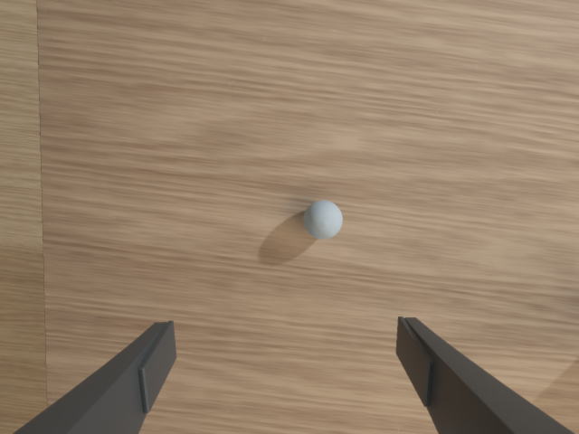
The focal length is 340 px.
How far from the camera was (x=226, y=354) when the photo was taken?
0.399 metres

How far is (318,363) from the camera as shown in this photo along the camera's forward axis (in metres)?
0.401

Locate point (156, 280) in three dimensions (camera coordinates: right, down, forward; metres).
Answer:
(-0.149, 0.072, 0.381)

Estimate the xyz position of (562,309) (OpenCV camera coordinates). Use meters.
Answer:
(0.312, 0.106, 0.388)

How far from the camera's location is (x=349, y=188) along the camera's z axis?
1.181 ft

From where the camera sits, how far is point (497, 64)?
33.5 cm

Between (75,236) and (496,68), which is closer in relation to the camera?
(496,68)

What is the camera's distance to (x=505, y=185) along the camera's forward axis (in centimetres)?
35.9

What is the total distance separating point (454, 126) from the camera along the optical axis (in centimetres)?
34.7

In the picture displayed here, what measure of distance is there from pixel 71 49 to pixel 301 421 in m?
0.483

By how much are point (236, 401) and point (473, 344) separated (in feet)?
0.952

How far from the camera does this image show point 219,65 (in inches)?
13.21

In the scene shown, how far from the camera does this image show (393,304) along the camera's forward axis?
0.386 m

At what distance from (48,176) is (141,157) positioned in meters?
0.102

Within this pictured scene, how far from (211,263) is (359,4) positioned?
0.992 ft

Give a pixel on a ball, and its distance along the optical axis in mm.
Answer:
(323, 220), 327 mm

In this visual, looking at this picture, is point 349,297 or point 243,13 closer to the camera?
point 243,13

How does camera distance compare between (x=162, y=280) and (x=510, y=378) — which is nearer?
(x=162, y=280)
